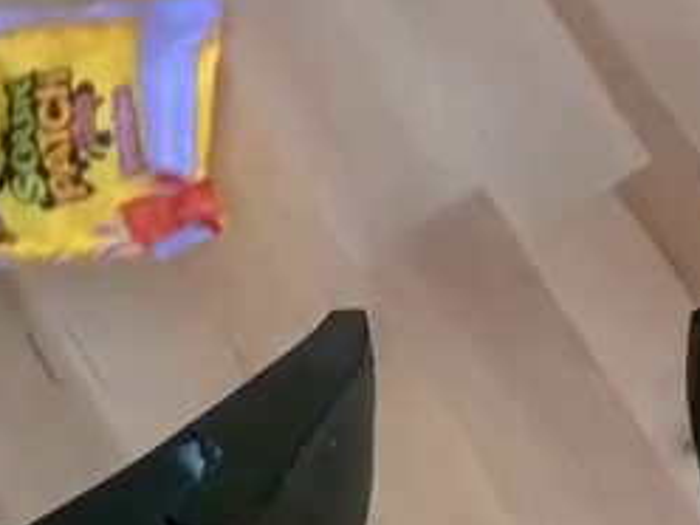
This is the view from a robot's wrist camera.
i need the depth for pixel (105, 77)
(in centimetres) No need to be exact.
I'd say 26cm.
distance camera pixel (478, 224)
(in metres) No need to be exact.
That's 0.26m.
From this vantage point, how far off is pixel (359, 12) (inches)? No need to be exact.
10in from the camera.
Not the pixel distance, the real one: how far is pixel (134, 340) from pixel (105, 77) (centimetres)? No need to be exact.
Around 8cm.
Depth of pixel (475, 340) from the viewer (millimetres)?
Somewhere near 263mm.
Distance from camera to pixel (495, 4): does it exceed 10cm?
yes
